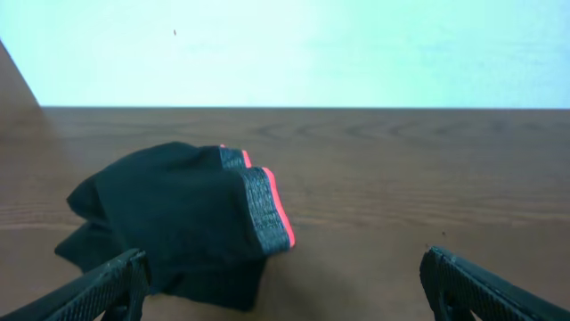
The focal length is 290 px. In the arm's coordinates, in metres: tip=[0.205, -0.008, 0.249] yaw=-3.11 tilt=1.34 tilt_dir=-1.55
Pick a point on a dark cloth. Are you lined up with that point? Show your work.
Dark cloth: pixel (179, 203)
Spot straight below the gripper: below the image
Gap right in the image ≈ -0.108 m
Gap up in the image ≈ 0.158 m
Image right, in the arm's axes = (cos(yaw), sin(yaw)) = (cos(-3.11), sin(-3.11)) = (-1.000, -0.032)
Image up, in the arm's axes = (-sin(yaw), cos(yaw)) = (0.032, -1.000)
Move = gap right · image right + gap up · image up = -0.108 · (-1.000, -0.032) + 0.158 · (0.032, -1.000) = (0.113, -0.155) m
Target = tip + move = (0.205, -0.008) + (0.113, -0.155) = (0.318, -0.163) m
Length of the move = √(0.113² + (-0.155)²) = 0.192 m
Lined up (within 0.02 m)? 0.192 ≥ 0.02, so no
